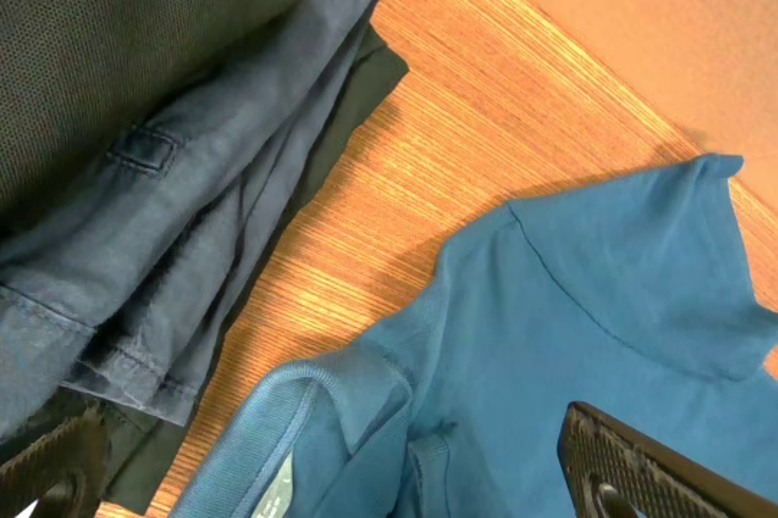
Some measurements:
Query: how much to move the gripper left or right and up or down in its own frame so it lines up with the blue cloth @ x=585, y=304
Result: Go 16.7 cm right and 9.2 cm down.
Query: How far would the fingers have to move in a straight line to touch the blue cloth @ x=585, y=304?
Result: It measures 27.5 cm.
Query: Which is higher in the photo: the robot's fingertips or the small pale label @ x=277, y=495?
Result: The robot's fingertips are higher in the photo.
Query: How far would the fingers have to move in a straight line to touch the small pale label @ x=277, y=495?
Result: It measures 16.4 cm.
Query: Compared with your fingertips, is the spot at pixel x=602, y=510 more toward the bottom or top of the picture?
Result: The spot at pixel x=602, y=510 is closer to the bottom edge than the fingertips.
